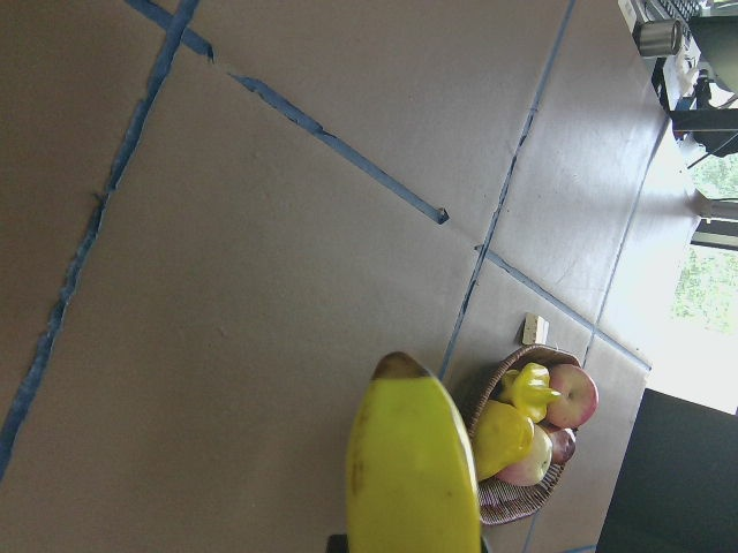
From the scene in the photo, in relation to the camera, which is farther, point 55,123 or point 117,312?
point 117,312

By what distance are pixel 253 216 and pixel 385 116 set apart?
0.153 metres

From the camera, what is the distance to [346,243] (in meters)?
0.450

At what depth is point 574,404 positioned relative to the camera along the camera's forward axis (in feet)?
2.283

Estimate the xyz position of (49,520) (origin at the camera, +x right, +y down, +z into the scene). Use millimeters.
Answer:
(-192, 144, 319)

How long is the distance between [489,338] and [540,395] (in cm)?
8.9

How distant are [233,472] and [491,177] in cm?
39.4

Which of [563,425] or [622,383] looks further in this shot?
[622,383]

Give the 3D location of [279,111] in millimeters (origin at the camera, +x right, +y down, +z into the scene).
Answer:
(-63, -119, 379)

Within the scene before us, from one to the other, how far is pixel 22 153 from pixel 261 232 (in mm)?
154

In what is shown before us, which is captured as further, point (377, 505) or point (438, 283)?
point (438, 283)

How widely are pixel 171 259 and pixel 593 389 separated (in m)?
0.588

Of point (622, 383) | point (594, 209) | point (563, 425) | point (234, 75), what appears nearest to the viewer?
point (234, 75)

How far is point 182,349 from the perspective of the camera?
1.183 ft

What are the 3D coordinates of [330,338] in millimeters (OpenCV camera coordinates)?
(-34, 50, 459)

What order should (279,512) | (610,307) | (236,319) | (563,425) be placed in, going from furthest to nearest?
(610,307), (563,425), (279,512), (236,319)

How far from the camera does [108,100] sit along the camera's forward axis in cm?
29.8

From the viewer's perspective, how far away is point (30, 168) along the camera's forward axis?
0.909ft

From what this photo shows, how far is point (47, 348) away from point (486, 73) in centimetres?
45.8

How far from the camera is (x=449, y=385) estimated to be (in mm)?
608

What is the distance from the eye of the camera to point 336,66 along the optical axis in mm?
406

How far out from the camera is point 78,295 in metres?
0.307

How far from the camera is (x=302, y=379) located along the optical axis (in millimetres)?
445
